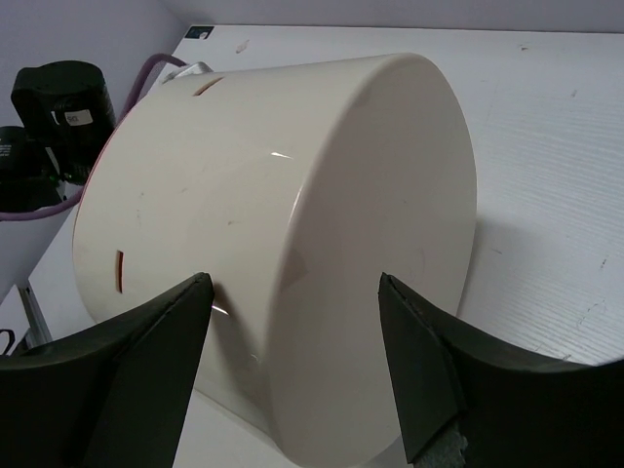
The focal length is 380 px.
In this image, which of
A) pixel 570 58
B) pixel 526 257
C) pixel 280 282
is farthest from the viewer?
pixel 570 58

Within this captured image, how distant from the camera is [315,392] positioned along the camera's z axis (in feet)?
0.565

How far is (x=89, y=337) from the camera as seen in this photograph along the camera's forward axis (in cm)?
8.4

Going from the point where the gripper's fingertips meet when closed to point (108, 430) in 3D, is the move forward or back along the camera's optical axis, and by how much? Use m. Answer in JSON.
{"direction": "back", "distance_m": 0.075}

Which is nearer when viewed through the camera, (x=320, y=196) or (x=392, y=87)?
(x=320, y=196)

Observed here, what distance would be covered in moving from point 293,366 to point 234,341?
2.7 cm

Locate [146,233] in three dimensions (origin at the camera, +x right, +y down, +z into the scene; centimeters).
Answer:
(-8.0, -0.3, 18.3)

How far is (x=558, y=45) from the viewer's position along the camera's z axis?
369 millimetres

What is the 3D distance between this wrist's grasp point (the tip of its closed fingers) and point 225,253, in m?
0.030

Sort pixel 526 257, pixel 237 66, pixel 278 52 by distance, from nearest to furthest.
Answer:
1. pixel 526 257
2. pixel 278 52
3. pixel 237 66

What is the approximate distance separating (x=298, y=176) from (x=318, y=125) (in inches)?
0.96

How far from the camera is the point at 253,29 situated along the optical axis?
28.06 inches

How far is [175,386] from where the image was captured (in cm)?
11.0

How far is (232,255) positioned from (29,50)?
881 mm

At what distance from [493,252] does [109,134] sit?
0.360 meters

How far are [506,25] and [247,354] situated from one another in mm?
441

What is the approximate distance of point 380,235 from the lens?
0.192 metres

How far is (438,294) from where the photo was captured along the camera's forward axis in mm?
279

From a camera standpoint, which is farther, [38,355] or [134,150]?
[134,150]

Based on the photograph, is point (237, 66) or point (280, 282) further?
point (237, 66)

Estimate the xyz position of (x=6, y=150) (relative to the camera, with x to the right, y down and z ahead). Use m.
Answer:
(-0.279, -0.081, 0.344)

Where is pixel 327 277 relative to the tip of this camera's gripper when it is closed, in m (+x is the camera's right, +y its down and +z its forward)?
(0.013, -0.001, 0.013)

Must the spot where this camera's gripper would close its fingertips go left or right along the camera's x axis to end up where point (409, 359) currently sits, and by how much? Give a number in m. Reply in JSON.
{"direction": "right", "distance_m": 0.034}

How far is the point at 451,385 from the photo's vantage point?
2.97 inches

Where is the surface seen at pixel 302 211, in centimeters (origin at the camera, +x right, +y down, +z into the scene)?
(-0.4, -1.1, 14.2)

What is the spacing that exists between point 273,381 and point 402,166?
120 millimetres

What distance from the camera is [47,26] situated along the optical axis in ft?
2.463
